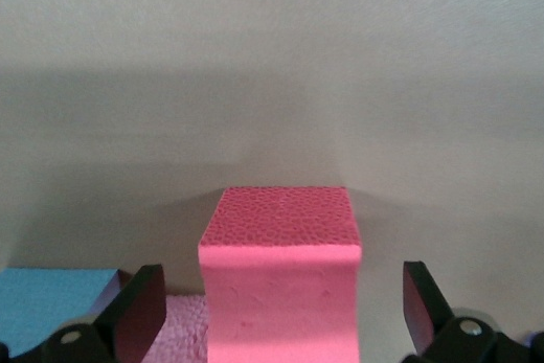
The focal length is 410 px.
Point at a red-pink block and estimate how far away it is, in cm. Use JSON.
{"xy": [279, 247], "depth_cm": 14.3}
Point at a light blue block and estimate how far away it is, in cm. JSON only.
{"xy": [23, 303], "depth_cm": 18.7}
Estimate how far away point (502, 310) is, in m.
0.221
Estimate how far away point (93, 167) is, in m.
0.198
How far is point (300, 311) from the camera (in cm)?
14.6
